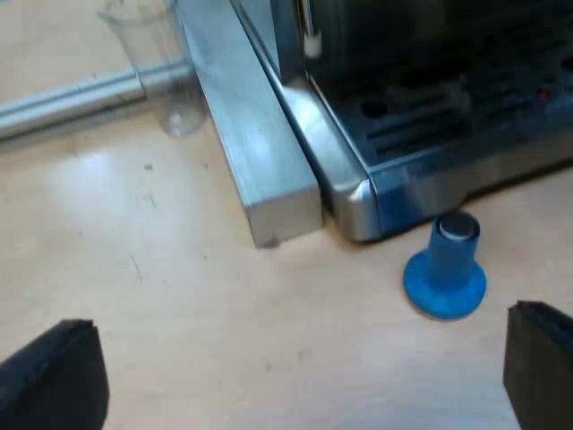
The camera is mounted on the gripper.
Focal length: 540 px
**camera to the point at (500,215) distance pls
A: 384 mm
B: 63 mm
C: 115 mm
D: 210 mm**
A

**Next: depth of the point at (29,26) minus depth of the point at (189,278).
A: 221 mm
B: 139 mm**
A

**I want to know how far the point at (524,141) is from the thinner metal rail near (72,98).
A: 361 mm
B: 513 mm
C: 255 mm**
A

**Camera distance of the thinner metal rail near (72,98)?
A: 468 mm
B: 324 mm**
A

